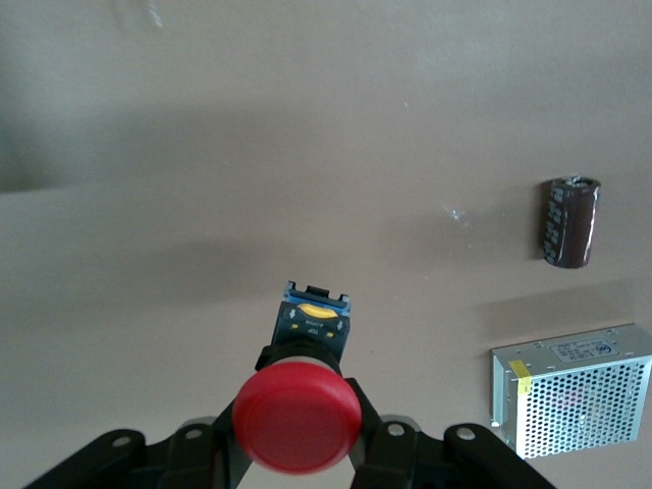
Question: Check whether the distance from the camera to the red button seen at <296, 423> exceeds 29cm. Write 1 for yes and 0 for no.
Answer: 0

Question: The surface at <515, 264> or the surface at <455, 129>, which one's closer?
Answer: the surface at <455, 129>

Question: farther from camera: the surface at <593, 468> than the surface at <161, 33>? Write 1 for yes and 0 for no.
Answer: 1

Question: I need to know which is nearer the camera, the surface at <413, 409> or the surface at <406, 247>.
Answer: the surface at <406, 247>

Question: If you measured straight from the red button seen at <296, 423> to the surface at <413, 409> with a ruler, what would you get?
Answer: 28.2cm

